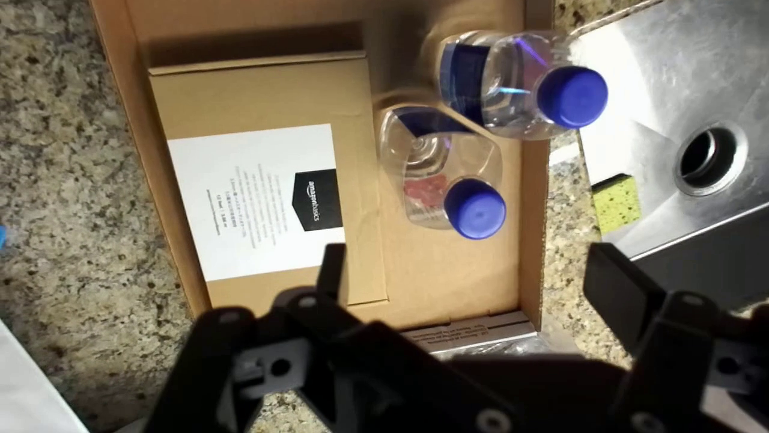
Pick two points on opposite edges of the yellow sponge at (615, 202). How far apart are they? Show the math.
Actual size ≈ 7.5 cm
Opposite edges: (610, 178), (622, 227)
Apparent size = √((622 - 610)² + (227 - 178)²) = 50 px
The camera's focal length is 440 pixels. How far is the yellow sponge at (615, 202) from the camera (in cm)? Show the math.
Distance = focal length × actual size / apparent size = 440 × 7.5 / 50 = 66.0 cm
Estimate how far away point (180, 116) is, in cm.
33.7
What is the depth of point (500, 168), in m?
0.287
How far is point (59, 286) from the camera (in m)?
0.404
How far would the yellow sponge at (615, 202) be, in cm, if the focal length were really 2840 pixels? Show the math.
Distance = focal length × actual size / apparent size = 2840 × 7.5 / 50 = 426.0 cm
